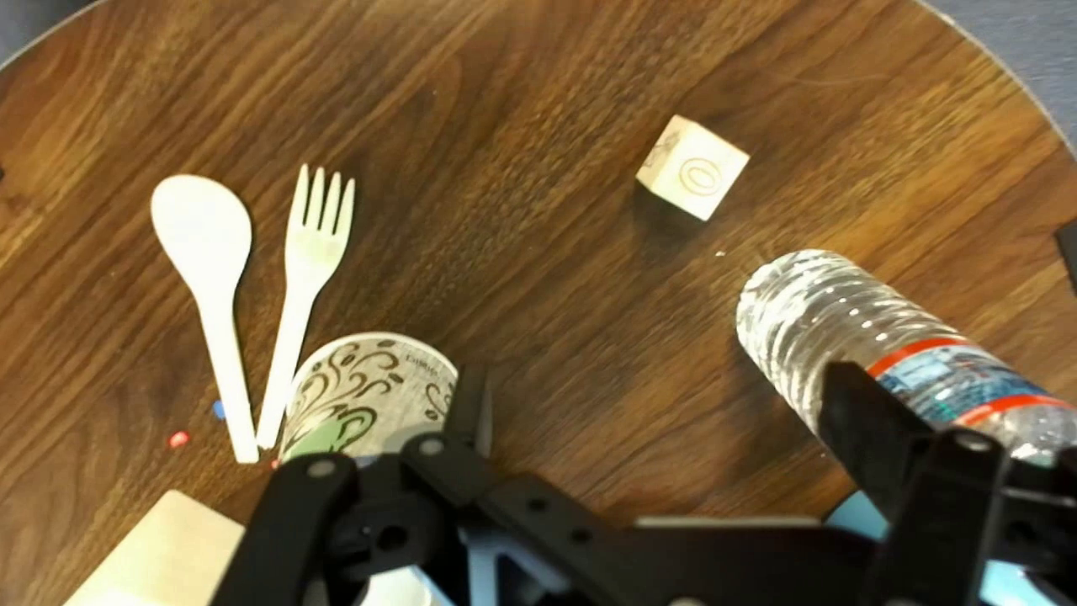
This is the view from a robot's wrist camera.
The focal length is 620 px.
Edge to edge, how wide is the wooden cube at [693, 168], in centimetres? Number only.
3.7
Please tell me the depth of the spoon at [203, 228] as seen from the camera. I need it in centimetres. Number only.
25.7
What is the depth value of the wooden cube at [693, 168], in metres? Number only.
0.243
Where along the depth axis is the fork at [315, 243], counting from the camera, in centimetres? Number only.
26.9
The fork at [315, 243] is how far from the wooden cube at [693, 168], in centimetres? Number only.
16.3
